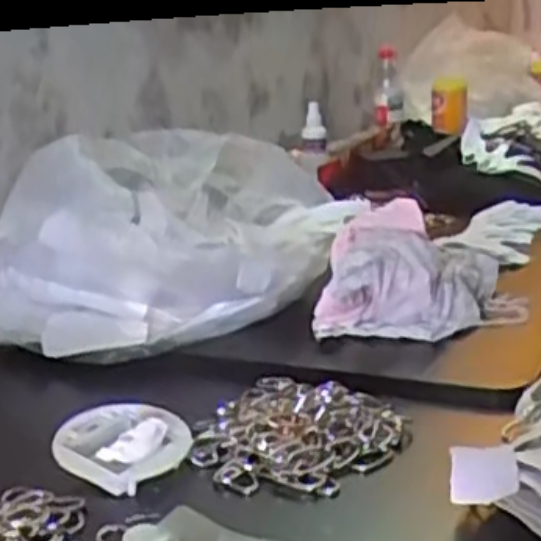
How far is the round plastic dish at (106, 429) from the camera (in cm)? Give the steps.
Opposite edges: (51, 449), (191, 449)
Physical size ≈ 9.5 cm
Size in the image = 191 - 51 = 140 px
Focal length ≈ 900 px
Distance from the camera = focal length × physical size / size in the image = 900 × 9.5 / 140 = 61.1 cm
